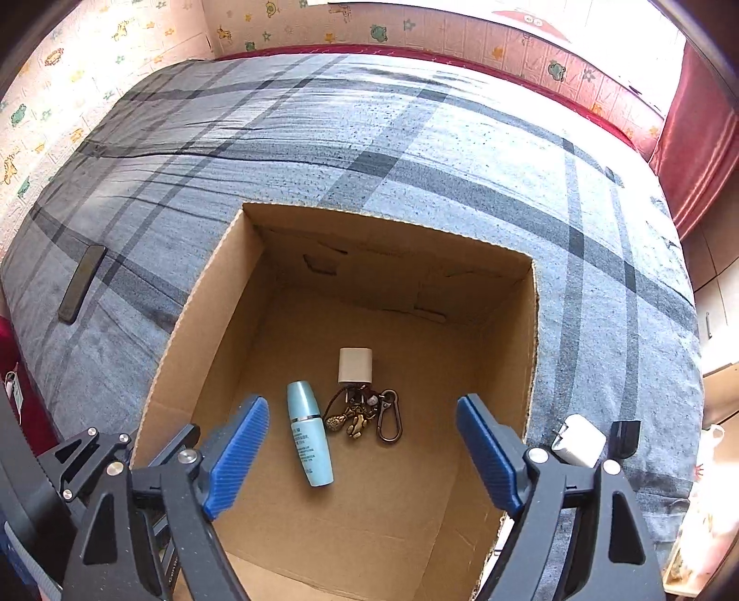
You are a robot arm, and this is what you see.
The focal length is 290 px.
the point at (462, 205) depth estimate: 0.326 meters
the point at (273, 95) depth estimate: 0.480 meters
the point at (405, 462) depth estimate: 0.216 meters
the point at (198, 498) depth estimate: 0.058 meters
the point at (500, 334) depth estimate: 0.202 meters
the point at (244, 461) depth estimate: 0.086 meters
